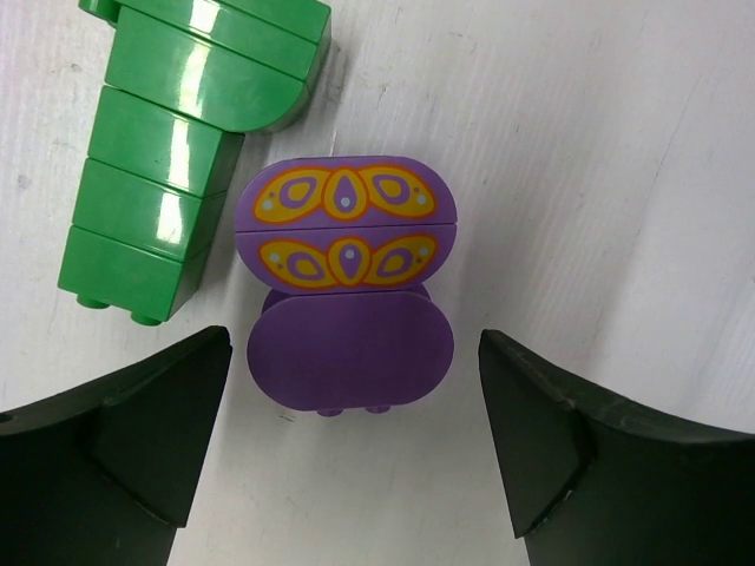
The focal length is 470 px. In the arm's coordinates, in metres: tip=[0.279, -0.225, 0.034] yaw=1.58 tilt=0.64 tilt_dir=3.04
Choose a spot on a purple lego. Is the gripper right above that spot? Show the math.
Purple lego: at (348, 283)
Where the gripper would land: (351, 339)
Gap right in the picture ≈ -0.001 m
Gap up in the picture ≈ 0.021 m
Picture right, in the arm's axes = (cos(yaw), sin(yaw)) = (cos(1.58), sin(1.58)) = (-0.009, 1.000)
Picture up, in the arm's axes = (-sin(yaw), cos(yaw)) = (-1.000, -0.009)
Move = gap right × picture right + gap up × picture up = -0.001 × (-0.009, 1.000) + 0.021 × (-1.000, -0.009) = (-0.021, -0.001) m
Goal = tip + move = (0.279, -0.225) + (-0.021, -0.001) = (0.258, -0.226) m
Distance to move = √((-0.021)² + (-0.001)²) = 0.021 m
Lined up (within 0.02 m)? 0.021 ≥ 0.02, so no
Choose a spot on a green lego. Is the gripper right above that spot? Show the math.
Green lego: at (177, 152)
Where the gripper would land: (351, 339)
Gap right in the picture ≈ -0.045 m
Gap up in the picture ≈ 0.058 m
Picture right, in the arm's axes = (cos(yaw), sin(yaw)) = (cos(1.58), sin(1.58)) = (-0.009, 1.000)
Picture up, in the arm's axes = (-sin(yaw), cos(yaw)) = (-1.000, -0.009)
Move = gap right × picture right + gap up × picture up = -0.045 × (-0.009, 1.000) + 0.058 × (-1.000, -0.009) = (-0.058, -0.046) m
Goal = tip + move = (0.279, -0.225) + (-0.058, -0.046) = (0.221, -0.271) m
Distance to move = √((-0.058)² + (-0.046)²) = 0.074 m
Lined up (within 0.02 m)? 0.074 ≥ 0.02, so no
